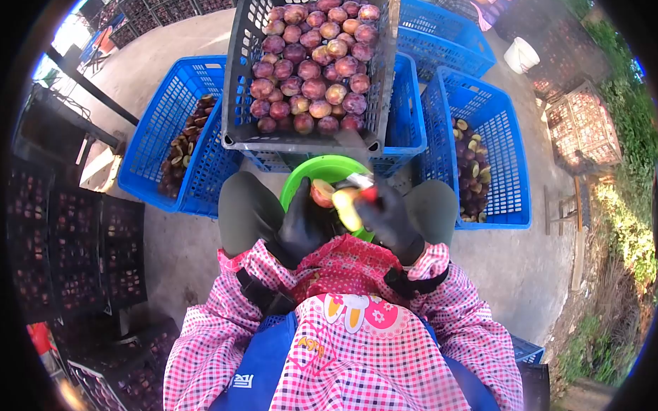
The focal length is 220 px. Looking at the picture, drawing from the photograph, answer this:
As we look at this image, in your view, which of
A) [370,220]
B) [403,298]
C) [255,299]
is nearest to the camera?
[370,220]

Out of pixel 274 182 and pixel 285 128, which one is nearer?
pixel 285 128

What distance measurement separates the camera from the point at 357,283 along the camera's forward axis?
14.51 inches

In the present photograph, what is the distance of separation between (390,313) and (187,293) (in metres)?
0.87

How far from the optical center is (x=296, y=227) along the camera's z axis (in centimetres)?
35.5

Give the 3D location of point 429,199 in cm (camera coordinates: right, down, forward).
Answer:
(20.0, -1.4, 40.2)

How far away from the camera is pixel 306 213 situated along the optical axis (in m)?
0.36

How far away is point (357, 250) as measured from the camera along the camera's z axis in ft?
1.49

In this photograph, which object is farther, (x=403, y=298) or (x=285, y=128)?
(x=285, y=128)

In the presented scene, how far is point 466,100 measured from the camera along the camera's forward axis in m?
0.68

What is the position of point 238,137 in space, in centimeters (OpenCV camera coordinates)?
(-20.3, -15.3, 44.2)

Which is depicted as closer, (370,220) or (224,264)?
(370,220)

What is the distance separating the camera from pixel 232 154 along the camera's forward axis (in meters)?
0.74

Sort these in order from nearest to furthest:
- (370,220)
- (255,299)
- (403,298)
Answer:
(370,220) < (255,299) < (403,298)

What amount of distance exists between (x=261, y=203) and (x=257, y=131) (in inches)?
8.74

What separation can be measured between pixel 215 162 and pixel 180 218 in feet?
1.18

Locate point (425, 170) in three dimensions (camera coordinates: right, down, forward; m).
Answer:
(0.338, -0.126, 0.709)

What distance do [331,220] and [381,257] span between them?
0.14m

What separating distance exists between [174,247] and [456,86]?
1320 mm

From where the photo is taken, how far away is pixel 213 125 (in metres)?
0.56

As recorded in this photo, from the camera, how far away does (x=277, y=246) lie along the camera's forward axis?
1.140 ft

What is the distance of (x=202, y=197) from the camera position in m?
0.62

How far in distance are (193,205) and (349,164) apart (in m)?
0.49
